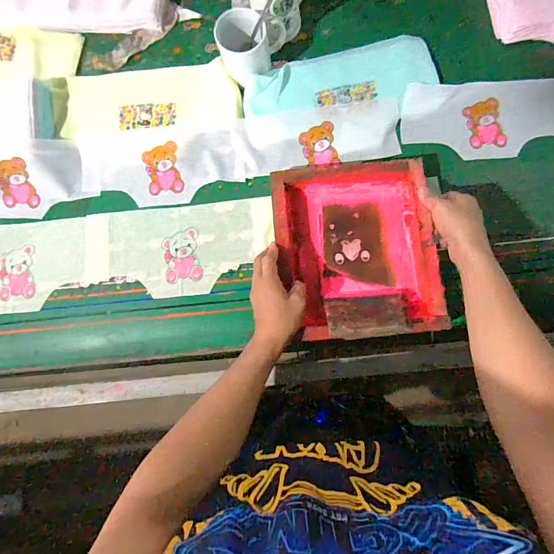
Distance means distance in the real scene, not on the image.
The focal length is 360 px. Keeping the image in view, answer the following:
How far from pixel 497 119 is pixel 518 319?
36.2 cm

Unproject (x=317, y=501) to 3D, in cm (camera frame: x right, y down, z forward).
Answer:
(3.8, 20.4, 35.3)

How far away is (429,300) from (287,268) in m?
0.217

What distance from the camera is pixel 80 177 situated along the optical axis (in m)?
0.621

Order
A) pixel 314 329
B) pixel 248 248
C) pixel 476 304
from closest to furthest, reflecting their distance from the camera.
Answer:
pixel 476 304 < pixel 314 329 < pixel 248 248

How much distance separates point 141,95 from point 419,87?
1.589 ft

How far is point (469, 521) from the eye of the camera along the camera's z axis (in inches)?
11.77

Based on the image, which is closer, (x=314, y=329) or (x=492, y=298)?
(x=492, y=298)

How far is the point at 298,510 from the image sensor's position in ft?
1.107

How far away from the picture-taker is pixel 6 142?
22.81 inches

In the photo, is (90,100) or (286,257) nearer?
(286,257)

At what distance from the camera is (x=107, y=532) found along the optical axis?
1.108 feet

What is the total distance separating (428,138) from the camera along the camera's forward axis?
0.581 metres

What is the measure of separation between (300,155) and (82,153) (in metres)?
0.376

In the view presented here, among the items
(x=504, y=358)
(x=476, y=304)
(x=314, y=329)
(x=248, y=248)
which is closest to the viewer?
(x=504, y=358)

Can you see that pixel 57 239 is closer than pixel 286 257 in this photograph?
No

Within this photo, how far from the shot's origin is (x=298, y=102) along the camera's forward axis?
58.6cm

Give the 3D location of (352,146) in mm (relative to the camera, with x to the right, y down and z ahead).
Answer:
(127, -221, 579)

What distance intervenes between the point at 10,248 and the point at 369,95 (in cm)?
66.1

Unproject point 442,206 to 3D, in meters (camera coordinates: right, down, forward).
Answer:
(0.228, -0.099, 0.480)

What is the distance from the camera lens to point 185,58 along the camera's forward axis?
0.625 meters

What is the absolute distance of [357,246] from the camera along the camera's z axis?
58.0cm

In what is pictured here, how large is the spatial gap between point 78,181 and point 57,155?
0.168 feet
